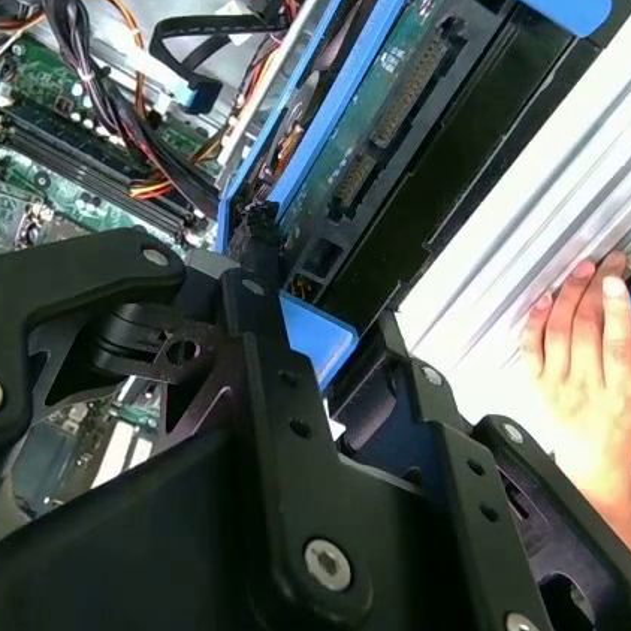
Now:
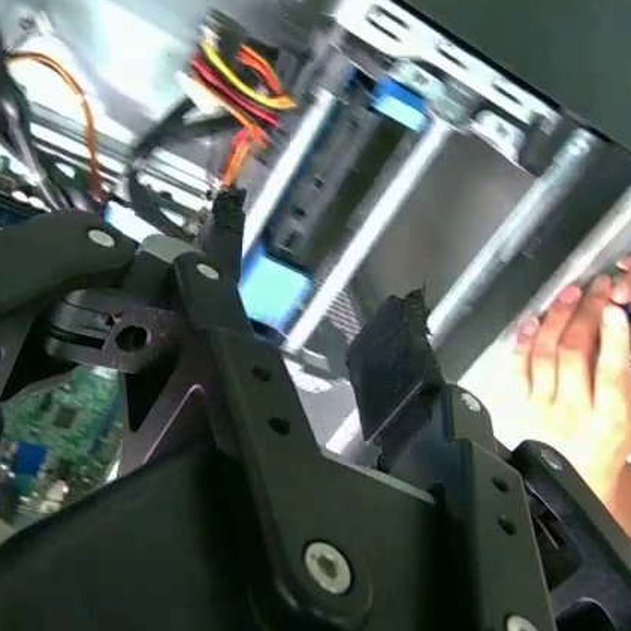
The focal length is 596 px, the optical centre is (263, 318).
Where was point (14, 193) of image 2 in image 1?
[71, 114]
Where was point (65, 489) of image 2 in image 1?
[85, 412]
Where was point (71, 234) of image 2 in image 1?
on the gripper
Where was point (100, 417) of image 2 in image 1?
hidden
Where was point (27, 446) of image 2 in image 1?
hidden
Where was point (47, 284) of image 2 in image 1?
on the gripper
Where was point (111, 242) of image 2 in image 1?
on the gripper
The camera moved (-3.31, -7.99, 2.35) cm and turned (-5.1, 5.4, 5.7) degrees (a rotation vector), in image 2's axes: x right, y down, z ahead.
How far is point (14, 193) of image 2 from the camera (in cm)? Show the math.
In image 1: (71, 114)
Lens distortion: small
With the camera's turn undone = (71, 114) rotated by (5.1, -5.4, -5.7) degrees = (-25, 68)
Parallax in y = 68 - 193 = -125 px
Pixels from centre = 68 - 318 = -250 px
Depth = (focal length * move down - pixels from centre * move ahead) / parallax = (596 * (-7.99) - (-250) * 2.35) / (-125) = (-4762.04 - (-587.5)) / (-125) = -4174.54 / (-125) = 33.4 cm
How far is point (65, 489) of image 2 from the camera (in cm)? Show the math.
In image 1: (85, 412)
Lens distortion: small
With the camera's turn undone = (85, 412) rotated by (5.1, -5.4, -5.7) degrees = (32, 381)
Parallax in y = 381 - 489 = -108 px
Pixels from centre = 381 - 318 = 63 px
Depth = (focal length * move down - pixels from centre * move ahead) / parallax = (596 * (-7.99) - 63 * 2.35) / (-108) = (-4762.04 - 148.05) / (-108) = -4910.09 / (-108) = 45.5 cm
